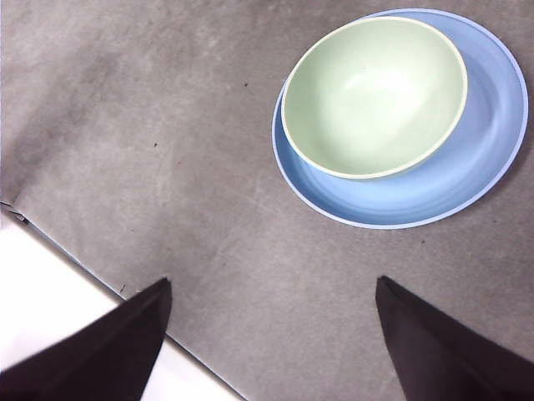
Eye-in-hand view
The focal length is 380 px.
Relative to the gripper, is the plate located at (467, 180) on the left? Answer yes or no.
Answer:
No
If we only count the gripper's forward direction, how far is the plate located at (467, 180) from the fingertips?
Answer:
17.3 cm
Which way should I jog the tool to line it up with the bowl located at (373, 96), left or right?
Answer:
Right
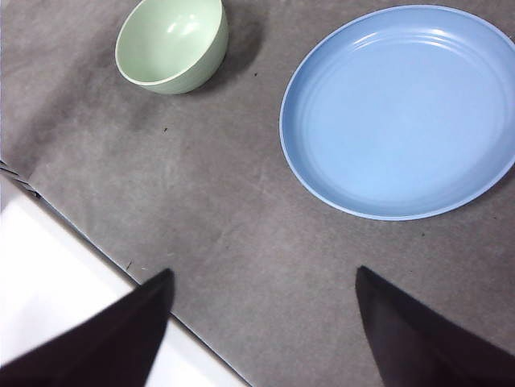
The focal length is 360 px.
Relative to the gripper, is the plate located at (398, 113) on the left? Answer yes or no.
Answer:
No
If we only count the gripper's forward direction, how far is the plate located at (398, 113) from the fingertips?
Answer:
22.8 cm
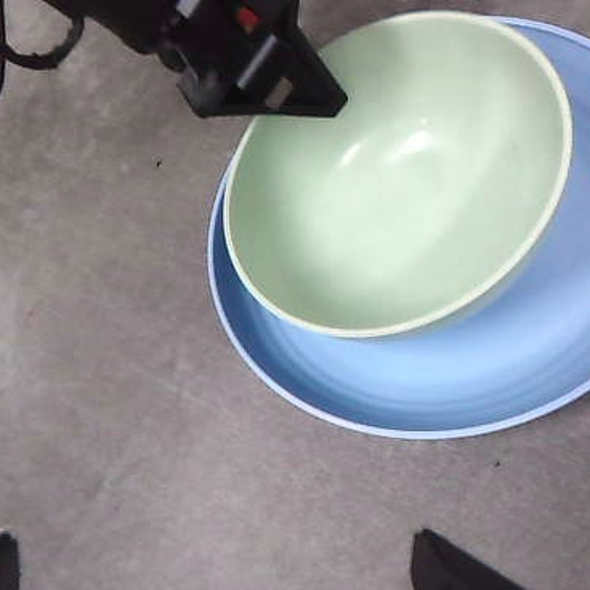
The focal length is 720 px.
Relative to the gripper, is the plate located at (555, 337) on the left? Answer yes or no.
Answer:
No
If we only count the gripper's forward direction, how far is the plate located at (555, 337) from the fingertips?
Answer:
18.3 cm
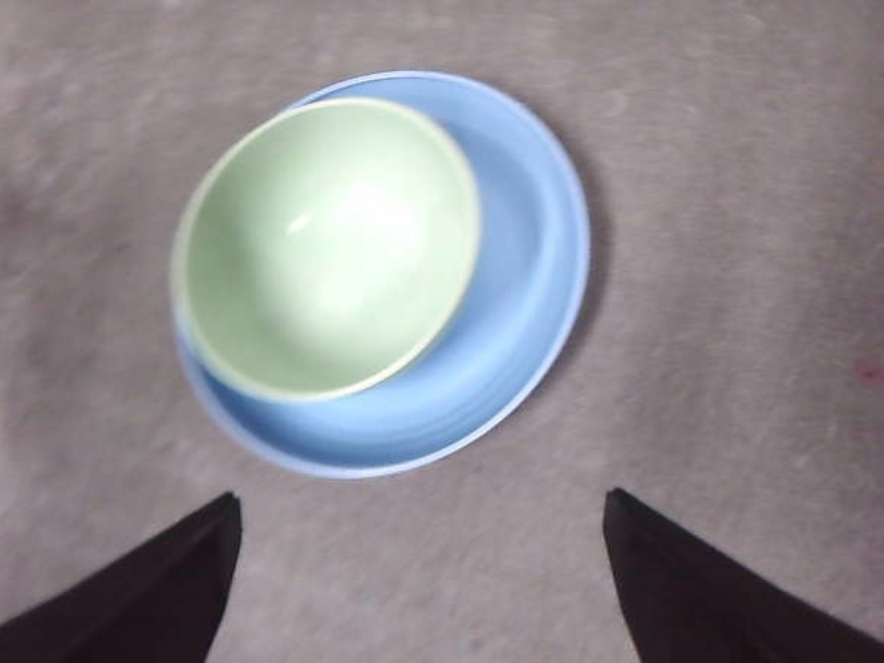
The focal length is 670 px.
Relative to the gripper, is the plate located at (530, 283) on the left? Answer yes or no.
Answer:
No
If we only count the gripper's forward direction, how far is the plate located at (530, 283) from the fingertips?
Answer:
20.4 cm
